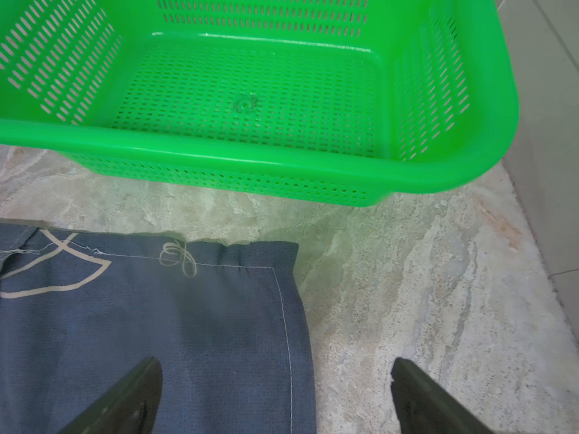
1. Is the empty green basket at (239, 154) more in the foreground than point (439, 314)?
Yes.
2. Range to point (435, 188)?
0.136m.
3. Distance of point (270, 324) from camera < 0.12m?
No.
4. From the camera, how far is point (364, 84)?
0.286m.
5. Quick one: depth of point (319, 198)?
0.216m.
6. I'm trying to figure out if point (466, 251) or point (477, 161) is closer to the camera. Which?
Point (477, 161).
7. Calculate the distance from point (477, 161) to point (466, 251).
0.114m.
